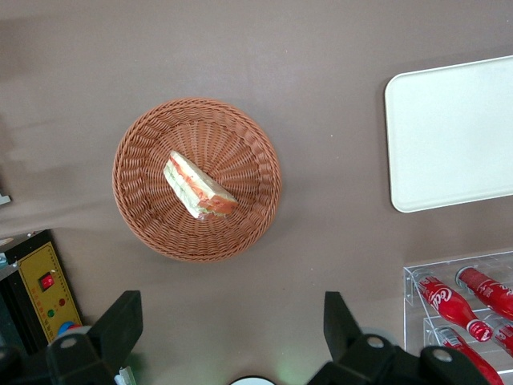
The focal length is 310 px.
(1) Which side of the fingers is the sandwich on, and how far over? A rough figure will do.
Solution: Left by 8 cm
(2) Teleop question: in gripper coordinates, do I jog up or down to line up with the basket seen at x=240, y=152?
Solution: Up
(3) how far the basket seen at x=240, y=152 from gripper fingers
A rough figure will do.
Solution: Around 43 cm
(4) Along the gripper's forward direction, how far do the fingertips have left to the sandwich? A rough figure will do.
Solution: Around 33 cm
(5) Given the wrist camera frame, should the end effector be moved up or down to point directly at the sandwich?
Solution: Up
